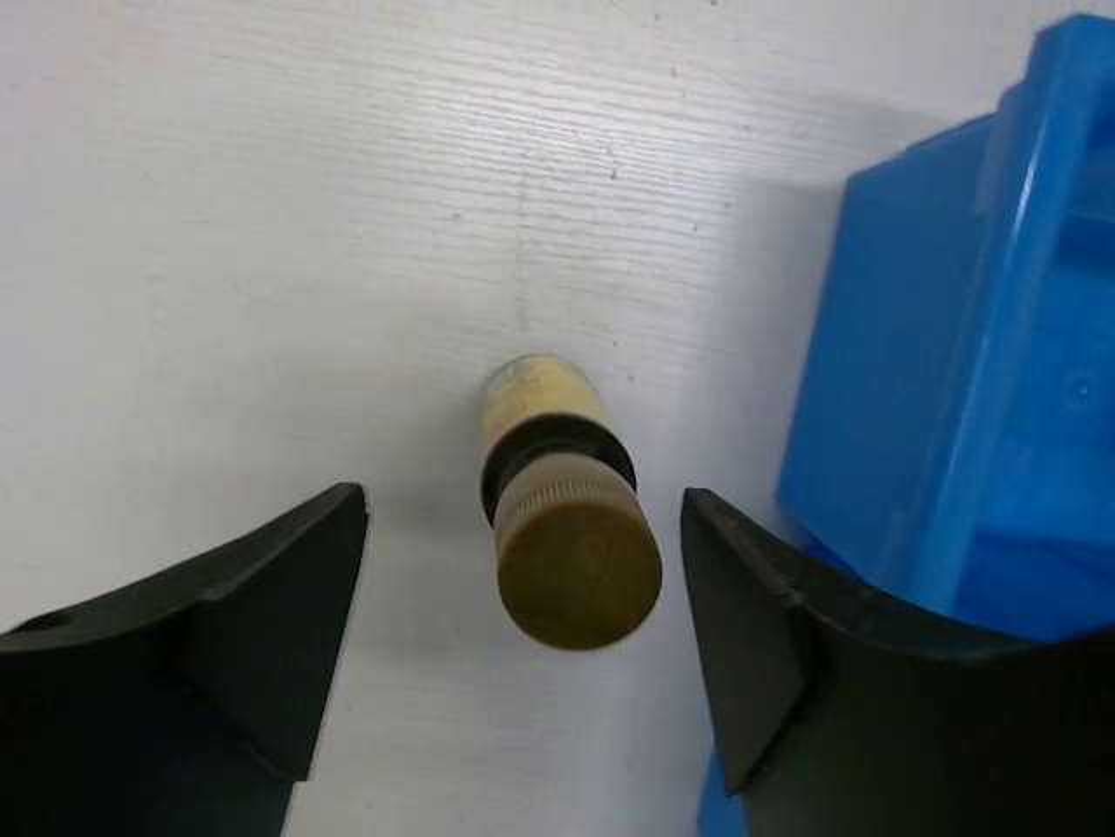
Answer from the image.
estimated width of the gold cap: 0.026 m
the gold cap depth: 0.111 m
